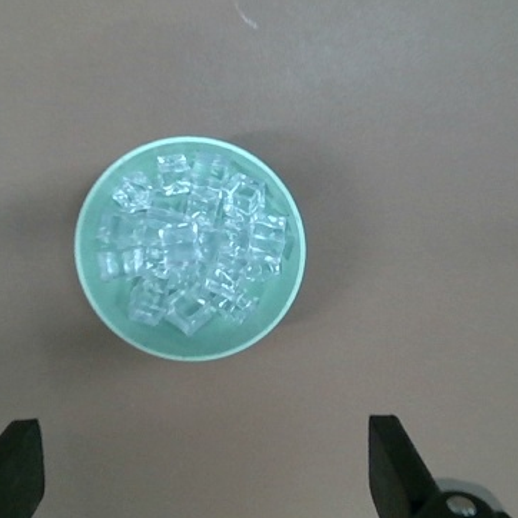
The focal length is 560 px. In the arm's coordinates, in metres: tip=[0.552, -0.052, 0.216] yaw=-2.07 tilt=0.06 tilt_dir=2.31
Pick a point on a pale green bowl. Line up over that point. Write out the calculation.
Pale green bowl: pixel (221, 338)
Spot straight below the gripper: (227, 272)
Offset right in the image ≈ -0.005 m
Offset up in the image ≈ -0.040 m
Image right, in the arm's axes = (cos(yaw), sin(yaw)) = (cos(-2.07), sin(-2.07)) = (-0.479, -0.878)
Image up, in the arm's axes = (-sin(yaw), cos(yaw)) = (0.878, -0.479)
Move = offset right · image right + offset up · image up = -0.005 · (-0.479, -0.878) + (-0.040) · (0.878, -0.479) = (-0.033, 0.024) m
Target = tip + move = (0.552, -0.052) + (-0.033, 0.024) = (0.519, -0.028) m
Length of the move = √((-0.033)² + 0.024²) = 0.041 m
Lined up before moving (within 0.02 m)? 0.041 ≥ 0.02, so no
